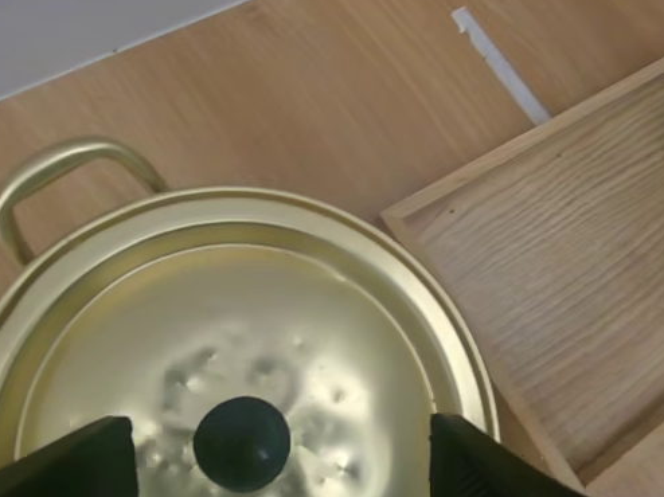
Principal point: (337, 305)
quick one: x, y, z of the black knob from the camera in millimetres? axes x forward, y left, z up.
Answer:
(136, 25, -36)
